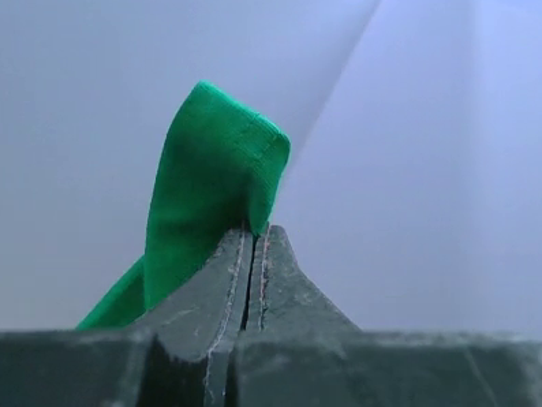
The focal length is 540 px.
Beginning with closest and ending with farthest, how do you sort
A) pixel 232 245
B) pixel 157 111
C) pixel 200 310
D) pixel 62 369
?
pixel 62 369 → pixel 200 310 → pixel 232 245 → pixel 157 111

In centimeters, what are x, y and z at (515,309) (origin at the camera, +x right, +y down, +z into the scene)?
(40.7, 17.6, 88.9)

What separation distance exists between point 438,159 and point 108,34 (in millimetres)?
614

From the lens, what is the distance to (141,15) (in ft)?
2.20

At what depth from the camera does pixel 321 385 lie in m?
0.03

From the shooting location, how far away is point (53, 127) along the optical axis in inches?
27.14

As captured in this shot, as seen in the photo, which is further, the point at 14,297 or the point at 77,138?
the point at 14,297

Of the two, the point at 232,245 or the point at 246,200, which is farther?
the point at 246,200

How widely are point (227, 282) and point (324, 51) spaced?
3.097 feet

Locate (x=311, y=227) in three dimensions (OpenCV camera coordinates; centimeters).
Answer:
(7.9, 4.5, 102.5)

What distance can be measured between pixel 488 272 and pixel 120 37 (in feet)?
2.28

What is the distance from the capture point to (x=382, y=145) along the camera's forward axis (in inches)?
39.63

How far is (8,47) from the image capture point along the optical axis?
1.944 feet

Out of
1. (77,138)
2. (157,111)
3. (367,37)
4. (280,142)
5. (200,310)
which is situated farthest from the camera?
(367,37)

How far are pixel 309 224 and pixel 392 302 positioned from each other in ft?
0.69

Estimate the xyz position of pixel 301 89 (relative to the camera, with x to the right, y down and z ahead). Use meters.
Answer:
(0.056, -0.211, 0.980)

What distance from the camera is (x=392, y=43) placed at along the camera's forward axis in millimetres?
1035

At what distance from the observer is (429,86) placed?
3.285 feet

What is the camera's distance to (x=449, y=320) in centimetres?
91.5

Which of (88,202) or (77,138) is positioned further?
(88,202)

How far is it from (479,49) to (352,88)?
0.25 meters

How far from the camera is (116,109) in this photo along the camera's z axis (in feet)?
2.42

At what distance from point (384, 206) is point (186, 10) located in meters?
0.50
